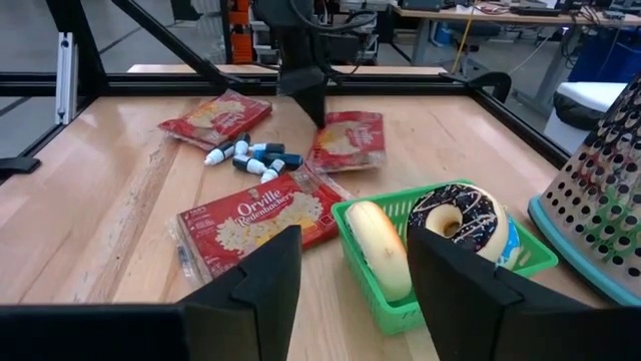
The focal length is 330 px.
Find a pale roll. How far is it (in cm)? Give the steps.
Location: (381, 246)
Endpoints: (359, 202), (406, 296)
Span in the image = sqrt((406 - 359)^2 + (296 - 202)^2) = 105 px
True span ≈ 7.7 cm
Distance = focal length * true span / span in the image = 330 * 7.7 / 105 = 24.2 cm
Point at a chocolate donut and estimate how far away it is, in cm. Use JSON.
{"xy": [463, 218], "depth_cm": 25.2}
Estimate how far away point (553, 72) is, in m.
2.556
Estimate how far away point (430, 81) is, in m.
0.690
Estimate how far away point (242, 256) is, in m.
0.292
